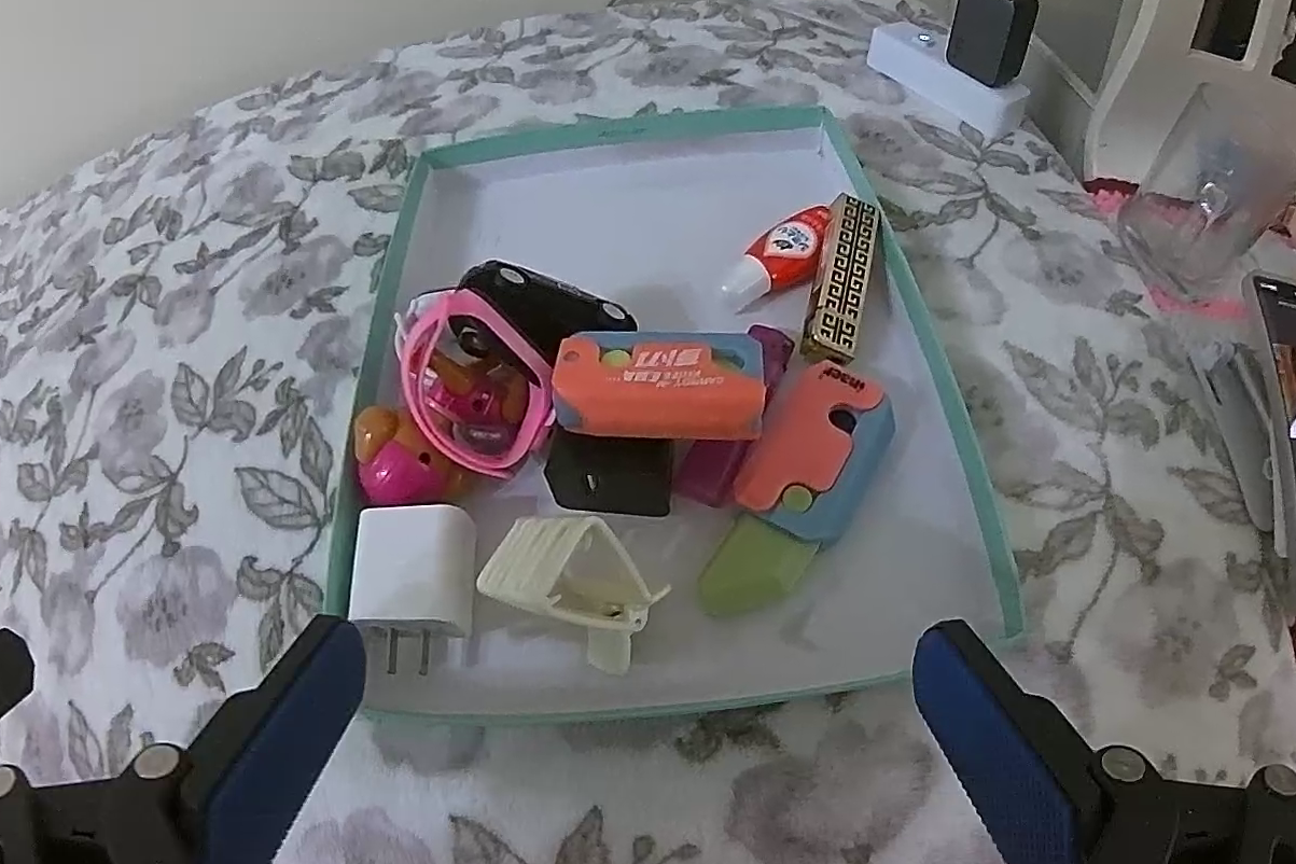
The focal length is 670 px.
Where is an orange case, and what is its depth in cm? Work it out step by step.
Pixel: (660, 385)
Endpoints: (553, 391), (767, 384)
Span in the image = √((767 − 553)² + (391 − 384)²) = 214 px
Real span ≈ 7.0 cm
Distance from the camera = focal length × real span / span in the image = 670 × 7.0 / 214 = 21.9 cm
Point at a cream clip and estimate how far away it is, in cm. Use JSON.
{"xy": [563, 579], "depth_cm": 18.3}
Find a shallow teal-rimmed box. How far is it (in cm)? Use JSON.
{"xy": [906, 467], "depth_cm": 24.4}
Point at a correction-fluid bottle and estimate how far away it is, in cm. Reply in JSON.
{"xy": [779, 250], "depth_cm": 28.3}
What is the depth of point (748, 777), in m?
0.19
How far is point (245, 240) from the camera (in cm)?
37.3
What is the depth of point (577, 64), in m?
0.44
